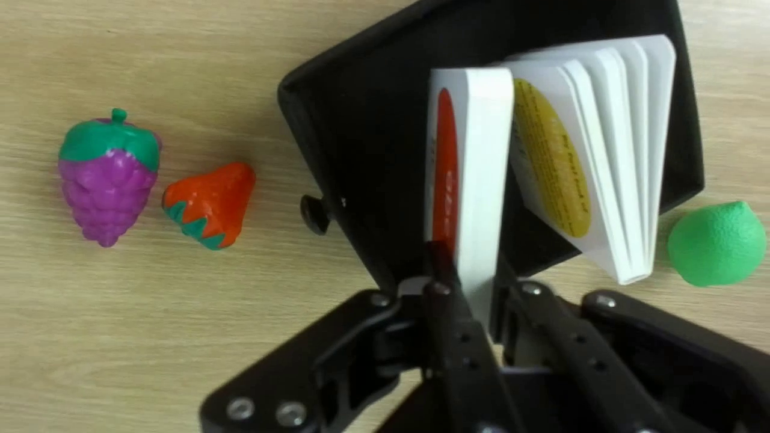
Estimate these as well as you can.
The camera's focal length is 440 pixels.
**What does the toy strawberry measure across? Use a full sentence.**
The toy strawberry is roughly 0.042 metres across.

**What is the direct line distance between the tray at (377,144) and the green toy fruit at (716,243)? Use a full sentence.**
The direct distance between the tray and the green toy fruit works out to 0.213 metres.

